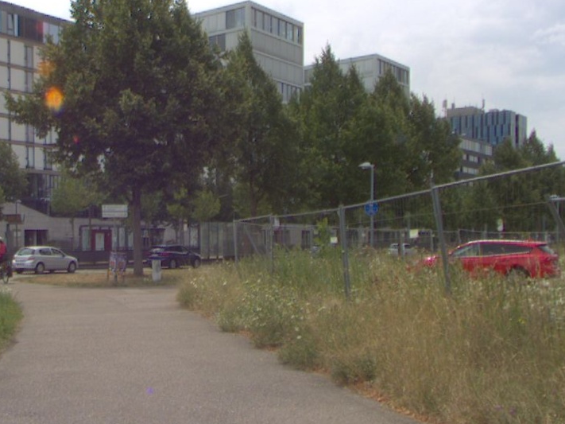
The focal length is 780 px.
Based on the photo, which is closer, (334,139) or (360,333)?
(360,333)

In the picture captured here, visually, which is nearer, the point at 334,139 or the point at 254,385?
the point at 254,385

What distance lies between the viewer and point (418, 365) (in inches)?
271

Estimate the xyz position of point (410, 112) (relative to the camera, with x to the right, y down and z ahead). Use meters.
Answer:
(8.57, -6.61, 58.54)

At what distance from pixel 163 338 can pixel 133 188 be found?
2067 centimetres

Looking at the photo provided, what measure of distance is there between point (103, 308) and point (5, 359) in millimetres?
7926

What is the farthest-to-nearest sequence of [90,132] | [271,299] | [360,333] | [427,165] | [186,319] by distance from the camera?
[427,165], [90,132], [186,319], [271,299], [360,333]

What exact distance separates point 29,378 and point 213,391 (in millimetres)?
2200

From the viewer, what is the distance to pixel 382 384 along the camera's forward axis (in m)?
7.52

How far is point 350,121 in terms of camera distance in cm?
5021

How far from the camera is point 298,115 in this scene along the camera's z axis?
5200 centimetres

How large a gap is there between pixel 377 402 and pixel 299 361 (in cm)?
191

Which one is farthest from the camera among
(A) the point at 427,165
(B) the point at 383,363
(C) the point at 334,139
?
(A) the point at 427,165

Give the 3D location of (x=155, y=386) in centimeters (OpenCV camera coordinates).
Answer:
(-127, 170, 781)

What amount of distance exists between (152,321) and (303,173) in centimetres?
2749

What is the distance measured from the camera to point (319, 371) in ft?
28.9

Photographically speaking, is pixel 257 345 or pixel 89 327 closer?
pixel 257 345

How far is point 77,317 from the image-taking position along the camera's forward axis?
15.5 meters

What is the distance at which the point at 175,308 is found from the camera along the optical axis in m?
17.5

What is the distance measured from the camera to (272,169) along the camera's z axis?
141 feet

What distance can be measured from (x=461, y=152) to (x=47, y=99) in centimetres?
3361

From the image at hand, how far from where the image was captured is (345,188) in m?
48.5

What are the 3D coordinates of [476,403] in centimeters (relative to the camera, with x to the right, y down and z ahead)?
(132, 129, 583)
